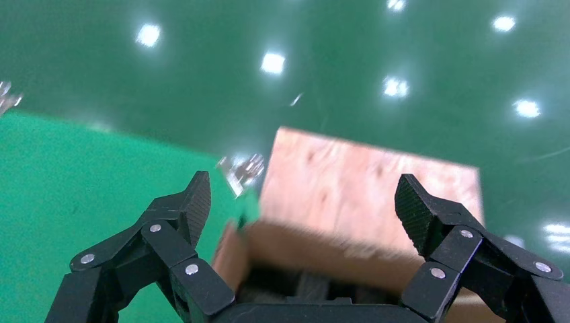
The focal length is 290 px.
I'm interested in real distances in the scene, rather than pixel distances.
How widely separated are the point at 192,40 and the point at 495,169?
611 millimetres

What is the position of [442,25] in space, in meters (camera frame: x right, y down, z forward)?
(0.326, -0.291, 0.608)

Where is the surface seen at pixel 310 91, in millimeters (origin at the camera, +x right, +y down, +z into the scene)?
(45, -136, 547)

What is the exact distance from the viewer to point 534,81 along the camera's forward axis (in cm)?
56.5

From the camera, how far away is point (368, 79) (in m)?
0.559

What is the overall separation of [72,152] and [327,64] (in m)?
0.481

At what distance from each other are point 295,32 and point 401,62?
220mm

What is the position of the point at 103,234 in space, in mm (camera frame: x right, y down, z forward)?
(-283, 107, 447)

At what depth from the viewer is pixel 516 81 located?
564 millimetres

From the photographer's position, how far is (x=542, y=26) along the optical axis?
0.612 meters

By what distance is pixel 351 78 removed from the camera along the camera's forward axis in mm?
559

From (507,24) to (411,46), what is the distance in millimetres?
225

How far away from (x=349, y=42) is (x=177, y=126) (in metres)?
0.372

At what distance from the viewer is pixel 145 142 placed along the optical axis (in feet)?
1.641

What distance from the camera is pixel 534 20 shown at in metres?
0.617

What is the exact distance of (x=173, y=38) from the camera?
1.919ft

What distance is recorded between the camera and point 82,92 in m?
0.539

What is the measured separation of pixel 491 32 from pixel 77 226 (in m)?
0.853
